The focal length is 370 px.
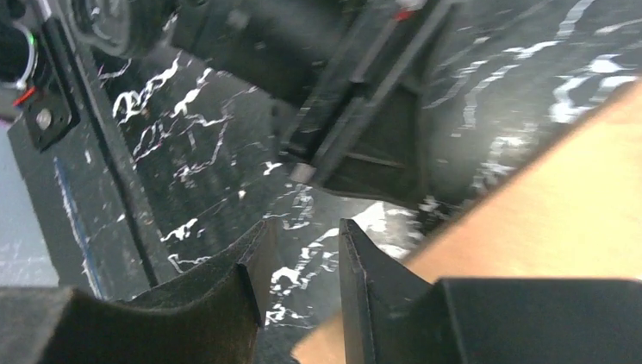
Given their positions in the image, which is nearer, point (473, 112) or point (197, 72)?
point (473, 112)

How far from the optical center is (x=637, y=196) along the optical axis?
15.5 cm

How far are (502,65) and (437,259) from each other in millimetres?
124

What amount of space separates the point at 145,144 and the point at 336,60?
264mm

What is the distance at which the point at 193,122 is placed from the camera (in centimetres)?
31.8

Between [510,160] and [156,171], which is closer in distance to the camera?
[510,160]

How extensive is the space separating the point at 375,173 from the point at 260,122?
0.13 metres

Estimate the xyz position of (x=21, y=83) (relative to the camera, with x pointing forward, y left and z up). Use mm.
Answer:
(397, 320, 105)

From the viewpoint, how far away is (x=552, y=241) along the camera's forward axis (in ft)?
0.55

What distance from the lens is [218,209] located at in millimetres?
308

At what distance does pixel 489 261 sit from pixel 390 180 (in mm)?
62

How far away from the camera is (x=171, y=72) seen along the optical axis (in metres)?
0.33

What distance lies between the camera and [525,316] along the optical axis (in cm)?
3.1

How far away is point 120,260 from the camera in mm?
361

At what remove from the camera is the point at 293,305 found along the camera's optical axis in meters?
0.28

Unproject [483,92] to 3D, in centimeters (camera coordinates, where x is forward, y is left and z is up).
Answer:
(22.5, -9.9, 5.4)

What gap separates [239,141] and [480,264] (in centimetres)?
20.0

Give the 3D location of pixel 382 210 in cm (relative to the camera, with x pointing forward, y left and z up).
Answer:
(25.1, -4.1, -1.9)

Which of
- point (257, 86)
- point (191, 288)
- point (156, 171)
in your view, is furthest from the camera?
point (156, 171)

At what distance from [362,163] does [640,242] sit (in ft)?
0.40

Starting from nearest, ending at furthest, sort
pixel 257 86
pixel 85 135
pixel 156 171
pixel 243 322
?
1. pixel 243 322
2. pixel 257 86
3. pixel 156 171
4. pixel 85 135

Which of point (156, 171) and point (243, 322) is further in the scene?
point (156, 171)

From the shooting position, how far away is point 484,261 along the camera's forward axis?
0.18 meters
